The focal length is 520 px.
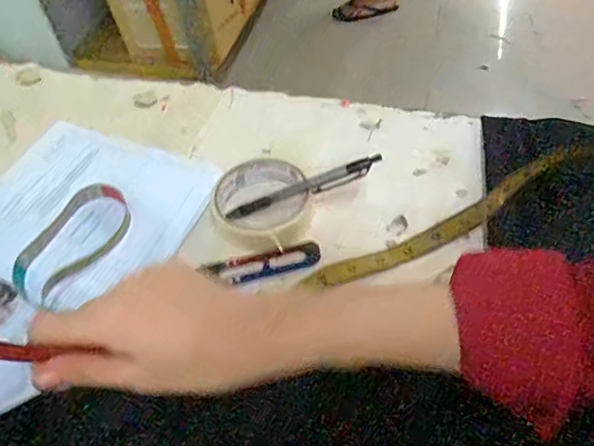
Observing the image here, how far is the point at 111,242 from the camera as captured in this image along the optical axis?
1.456 ft

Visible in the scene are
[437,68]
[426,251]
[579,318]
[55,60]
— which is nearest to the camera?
[579,318]

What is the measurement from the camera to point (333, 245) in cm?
42.7

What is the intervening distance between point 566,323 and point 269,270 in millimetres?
212

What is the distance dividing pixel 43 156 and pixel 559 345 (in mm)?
483

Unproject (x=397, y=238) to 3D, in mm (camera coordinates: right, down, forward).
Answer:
(82, 13, 428)

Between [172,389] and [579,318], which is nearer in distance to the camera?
[172,389]

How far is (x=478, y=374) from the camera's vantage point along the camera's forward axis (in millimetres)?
330

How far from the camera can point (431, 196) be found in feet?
1.489

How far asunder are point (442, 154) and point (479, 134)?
4.3 cm

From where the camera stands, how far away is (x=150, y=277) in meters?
0.280

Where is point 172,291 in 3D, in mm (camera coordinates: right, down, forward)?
(-66, 37, 279)

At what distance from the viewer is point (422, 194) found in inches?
17.90

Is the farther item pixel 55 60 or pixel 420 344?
pixel 55 60

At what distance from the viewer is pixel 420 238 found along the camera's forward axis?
0.421 meters

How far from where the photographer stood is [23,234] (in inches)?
18.33

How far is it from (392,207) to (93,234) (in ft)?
0.845

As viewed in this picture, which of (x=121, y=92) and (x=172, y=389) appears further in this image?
(x=121, y=92)

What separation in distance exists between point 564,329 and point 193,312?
212 mm

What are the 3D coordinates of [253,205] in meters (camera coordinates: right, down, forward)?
(-0.037, -0.015, 0.445)

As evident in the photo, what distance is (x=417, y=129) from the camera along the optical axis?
506 millimetres

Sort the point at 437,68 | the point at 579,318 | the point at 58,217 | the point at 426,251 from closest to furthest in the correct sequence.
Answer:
1. the point at 579,318
2. the point at 426,251
3. the point at 58,217
4. the point at 437,68

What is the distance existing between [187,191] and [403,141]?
8.15 inches
